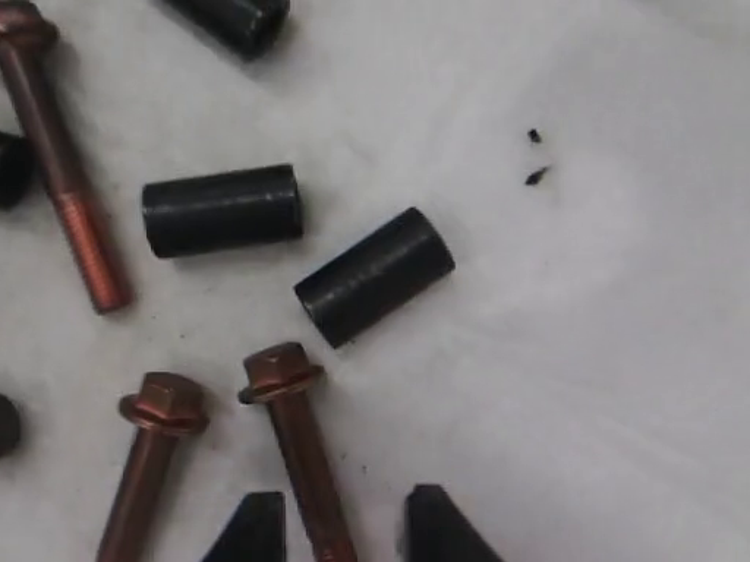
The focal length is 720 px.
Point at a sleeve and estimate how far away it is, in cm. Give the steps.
Location: (372, 275)
Edges: (312, 319), (438, 234)
Span in pixels = sqrt((438 - 312)^2 + (319 - 234)^2) = 152 px
True span: about 3.2 cm
Depth = focal length * true span / span in pixels = 720 * 3.2 / 152 = 15.2 cm
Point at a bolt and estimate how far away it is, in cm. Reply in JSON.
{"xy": [298, 439], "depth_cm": 15.6}
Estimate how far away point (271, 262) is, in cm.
16.4
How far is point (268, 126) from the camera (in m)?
0.162
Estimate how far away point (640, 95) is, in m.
0.161
